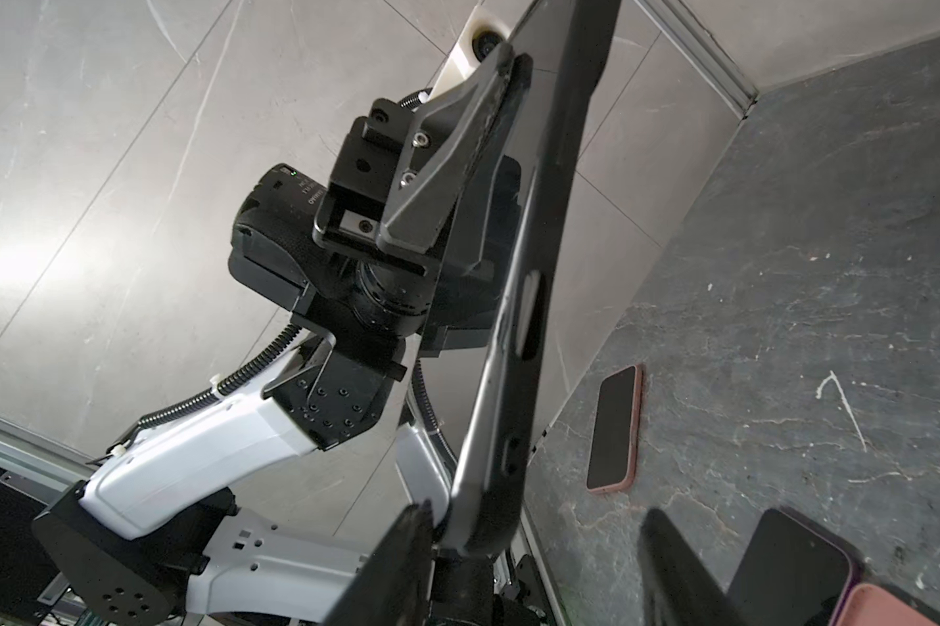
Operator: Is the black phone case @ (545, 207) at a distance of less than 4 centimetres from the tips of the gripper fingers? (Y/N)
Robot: N
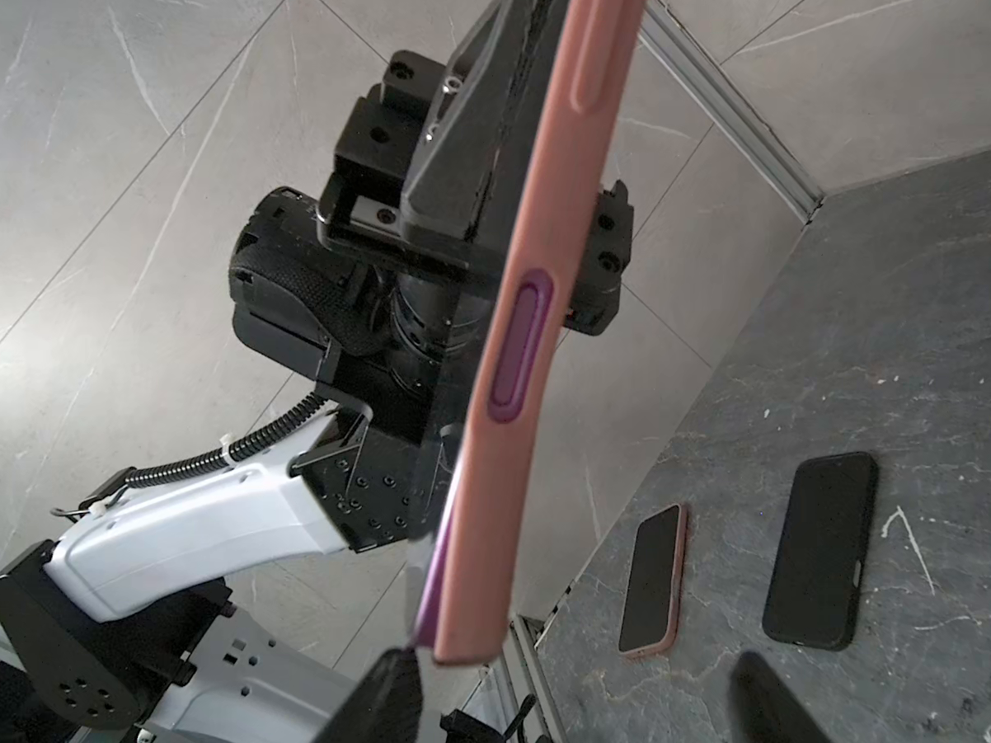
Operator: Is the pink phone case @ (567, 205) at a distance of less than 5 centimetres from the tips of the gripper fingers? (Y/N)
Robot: N
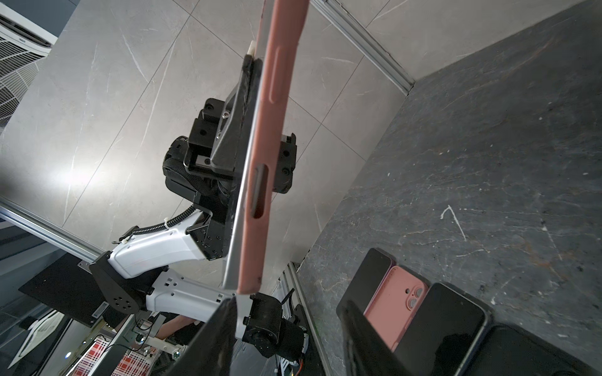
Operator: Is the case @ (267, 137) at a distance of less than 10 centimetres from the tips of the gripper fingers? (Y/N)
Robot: Y
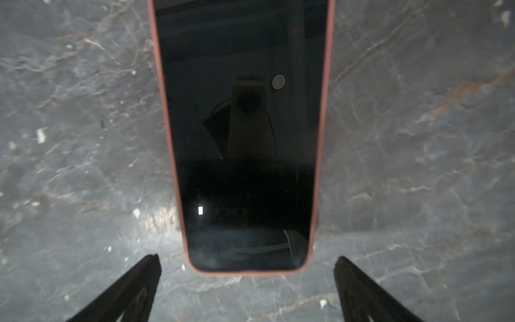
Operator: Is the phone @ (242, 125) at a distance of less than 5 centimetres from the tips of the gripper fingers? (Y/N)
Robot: N
